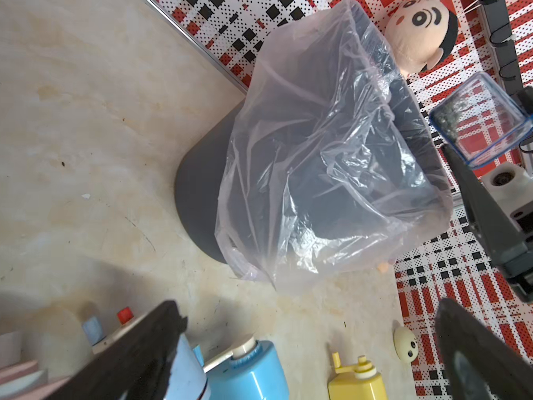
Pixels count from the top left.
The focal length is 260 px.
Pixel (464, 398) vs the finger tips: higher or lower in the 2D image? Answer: lower
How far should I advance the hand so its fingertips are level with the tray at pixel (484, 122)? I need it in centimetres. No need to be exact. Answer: 13 centimetres
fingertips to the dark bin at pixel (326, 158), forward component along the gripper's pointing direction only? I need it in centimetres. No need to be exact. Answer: 10 centimetres
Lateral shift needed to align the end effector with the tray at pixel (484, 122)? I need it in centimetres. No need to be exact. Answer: 13 centimetres to the right
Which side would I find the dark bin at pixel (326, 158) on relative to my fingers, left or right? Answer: right
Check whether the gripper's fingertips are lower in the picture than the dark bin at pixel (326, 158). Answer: yes
